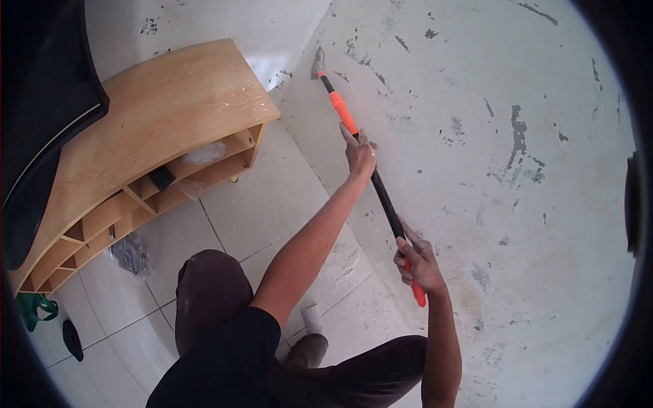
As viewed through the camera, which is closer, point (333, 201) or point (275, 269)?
point (275, 269)

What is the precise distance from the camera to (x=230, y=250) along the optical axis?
60.4 centimetres

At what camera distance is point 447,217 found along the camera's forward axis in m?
0.466

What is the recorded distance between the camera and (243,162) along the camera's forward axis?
55.0cm

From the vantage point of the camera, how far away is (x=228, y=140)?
0.426 metres

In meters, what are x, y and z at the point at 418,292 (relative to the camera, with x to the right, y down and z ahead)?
(0.199, 0.183, 0.375)

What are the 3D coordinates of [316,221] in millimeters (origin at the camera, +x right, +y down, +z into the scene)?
(-10, 30, 377)

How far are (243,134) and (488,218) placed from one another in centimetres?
60.4

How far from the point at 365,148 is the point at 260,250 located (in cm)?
45.3

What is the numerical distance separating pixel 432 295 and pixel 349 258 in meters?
0.440

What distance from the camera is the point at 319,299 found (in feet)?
2.191

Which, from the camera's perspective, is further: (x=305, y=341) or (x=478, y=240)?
(x=305, y=341)

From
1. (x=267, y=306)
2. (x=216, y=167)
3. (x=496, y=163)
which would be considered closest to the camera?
(x=267, y=306)

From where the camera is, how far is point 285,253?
339 millimetres

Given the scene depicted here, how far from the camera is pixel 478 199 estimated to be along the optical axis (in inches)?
14.66

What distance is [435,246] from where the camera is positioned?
0.526 metres

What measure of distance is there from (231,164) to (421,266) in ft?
1.701

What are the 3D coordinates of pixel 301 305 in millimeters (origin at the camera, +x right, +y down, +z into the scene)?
(-69, 331, 630)

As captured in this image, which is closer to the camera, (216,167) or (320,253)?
(320,253)

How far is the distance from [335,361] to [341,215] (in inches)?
22.72

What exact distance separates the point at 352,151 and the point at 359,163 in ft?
0.118

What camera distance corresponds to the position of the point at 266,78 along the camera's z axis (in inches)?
23.44

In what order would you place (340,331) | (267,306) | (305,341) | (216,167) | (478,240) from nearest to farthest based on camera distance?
(267,306), (478,240), (216,167), (305,341), (340,331)
